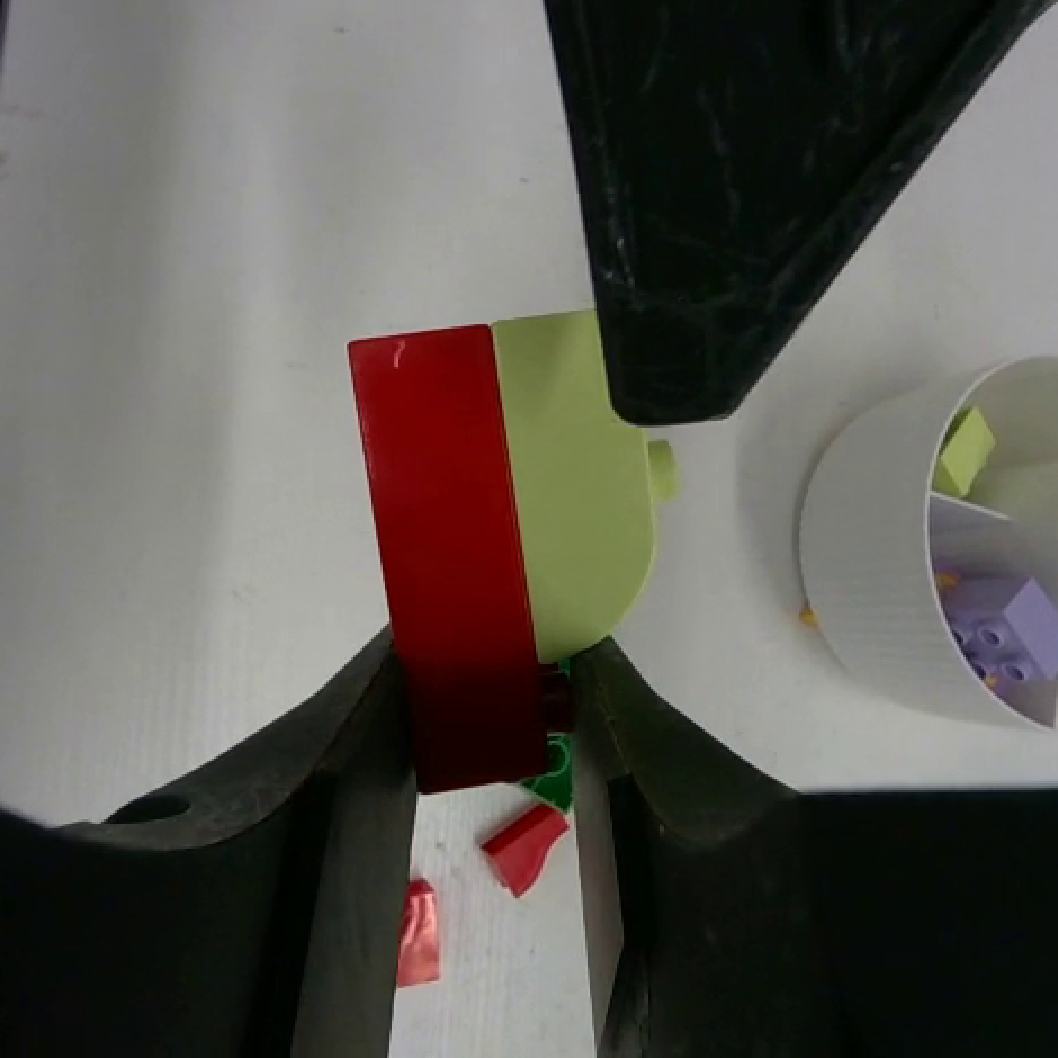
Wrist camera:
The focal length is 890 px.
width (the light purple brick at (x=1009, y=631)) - 1.3 inches.
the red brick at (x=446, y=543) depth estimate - 4.8 inches.
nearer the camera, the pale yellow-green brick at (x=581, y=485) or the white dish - The pale yellow-green brick.
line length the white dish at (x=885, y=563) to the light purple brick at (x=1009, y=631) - 1.9 inches.
